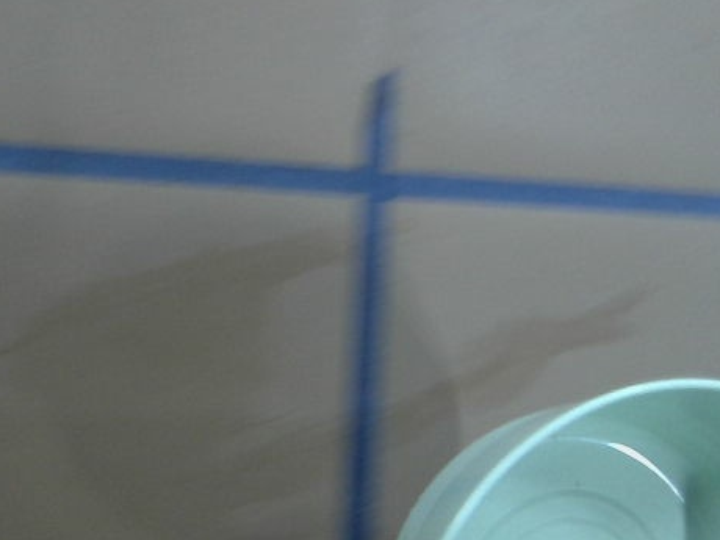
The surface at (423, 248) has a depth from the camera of 257 millimeters.
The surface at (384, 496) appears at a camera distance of 245 millimeters.
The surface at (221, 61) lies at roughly 248 millimeters from the camera.
